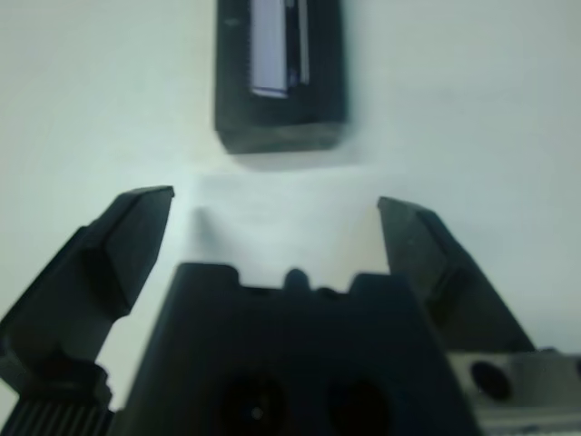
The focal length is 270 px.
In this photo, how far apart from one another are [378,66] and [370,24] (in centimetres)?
2.6

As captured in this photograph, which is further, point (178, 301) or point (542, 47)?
point (542, 47)

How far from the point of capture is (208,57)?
0.153m

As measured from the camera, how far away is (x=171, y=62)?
6.08 inches

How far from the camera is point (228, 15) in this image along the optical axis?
128 millimetres

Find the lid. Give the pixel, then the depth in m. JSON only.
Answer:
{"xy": [279, 73], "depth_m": 0.121}

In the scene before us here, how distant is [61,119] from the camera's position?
0.157 m

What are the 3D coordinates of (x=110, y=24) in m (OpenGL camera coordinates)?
(-0.105, 0.123, -0.165)

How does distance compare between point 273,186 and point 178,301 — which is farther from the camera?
point 273,186

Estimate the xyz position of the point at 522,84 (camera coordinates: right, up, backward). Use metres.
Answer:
(0.118, 0.065, -0.125)

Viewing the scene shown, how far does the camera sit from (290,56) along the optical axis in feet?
0.399

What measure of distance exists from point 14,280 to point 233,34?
17.2 centimetres

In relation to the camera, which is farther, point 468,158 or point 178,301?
point 468,158

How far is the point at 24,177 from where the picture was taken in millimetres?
153

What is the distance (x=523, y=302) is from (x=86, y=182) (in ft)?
0.717

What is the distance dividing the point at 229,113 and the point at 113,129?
0.253 ft

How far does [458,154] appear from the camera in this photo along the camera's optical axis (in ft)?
0.408

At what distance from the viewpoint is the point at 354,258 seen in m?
0.122
